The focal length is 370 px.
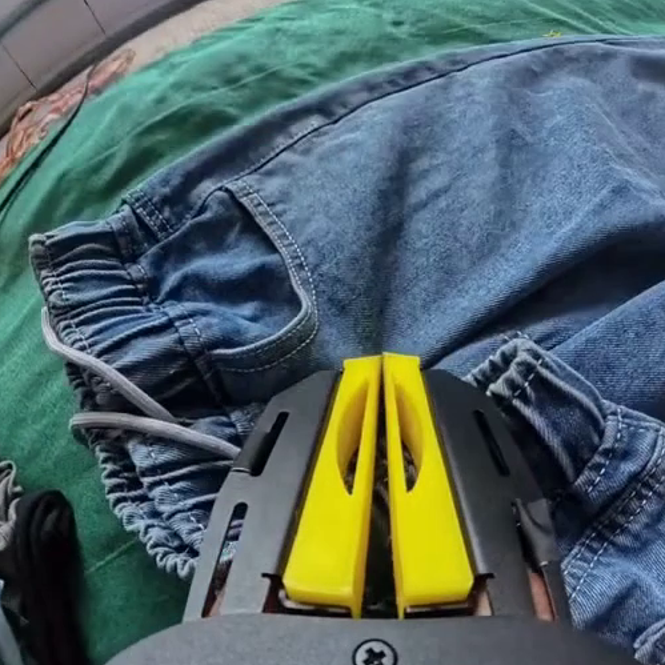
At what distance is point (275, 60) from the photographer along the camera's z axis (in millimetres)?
423

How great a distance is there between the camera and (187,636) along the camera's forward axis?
4.8cm

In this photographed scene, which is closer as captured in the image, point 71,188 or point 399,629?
point 399,629

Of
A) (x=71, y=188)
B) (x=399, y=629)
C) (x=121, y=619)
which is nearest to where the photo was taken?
(x=399, y=629)

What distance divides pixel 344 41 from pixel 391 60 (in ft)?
0.235

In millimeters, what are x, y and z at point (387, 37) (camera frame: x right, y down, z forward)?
(58, -394, 414)

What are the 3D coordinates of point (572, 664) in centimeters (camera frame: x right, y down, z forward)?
(3.6, 5.2, 3.5)

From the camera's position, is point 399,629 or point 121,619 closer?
point 399,629

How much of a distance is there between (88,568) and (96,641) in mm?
67

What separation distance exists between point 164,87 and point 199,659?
0.579m

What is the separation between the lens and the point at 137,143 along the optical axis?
1.338ft

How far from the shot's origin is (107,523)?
0.254 metres

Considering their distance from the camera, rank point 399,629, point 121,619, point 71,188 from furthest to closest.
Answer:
point 71,188 > point 121,619 > point 399,629

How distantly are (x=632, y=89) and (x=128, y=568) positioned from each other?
0.718 meters

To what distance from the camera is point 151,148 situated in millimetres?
406

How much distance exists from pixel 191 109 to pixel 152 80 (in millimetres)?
129

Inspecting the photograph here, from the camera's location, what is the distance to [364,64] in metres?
0.406

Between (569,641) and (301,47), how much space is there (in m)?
0.585

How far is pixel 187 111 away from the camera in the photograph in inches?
16.19

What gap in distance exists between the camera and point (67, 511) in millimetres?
259

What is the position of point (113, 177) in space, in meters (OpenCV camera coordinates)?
(-0.270, -0.191, 0.403)

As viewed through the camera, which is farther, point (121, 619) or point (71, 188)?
point (71, 188)

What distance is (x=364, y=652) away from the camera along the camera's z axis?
45mm
